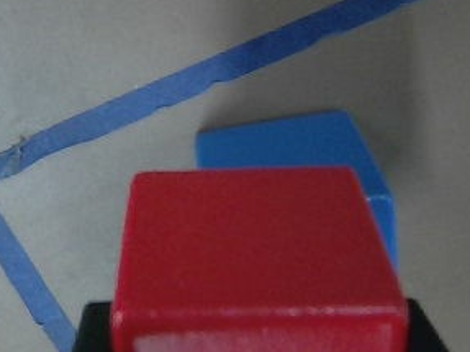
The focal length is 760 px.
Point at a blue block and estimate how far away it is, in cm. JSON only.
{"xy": [315, 139], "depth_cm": 22.5}
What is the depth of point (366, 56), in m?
0.23
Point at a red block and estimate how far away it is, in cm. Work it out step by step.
Position in the image: (261, 313)
Edge pixels: (112, 314), (405, 314)
Span in pixels = 405 − 112 = 293 px
Real span ≈ 4.8 cm
Distance from the camera = focal length × real span / span in pixels = 760 × 4.8 / 293 = 12.5 cm
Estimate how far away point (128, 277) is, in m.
0.13
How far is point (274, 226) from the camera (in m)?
0.14
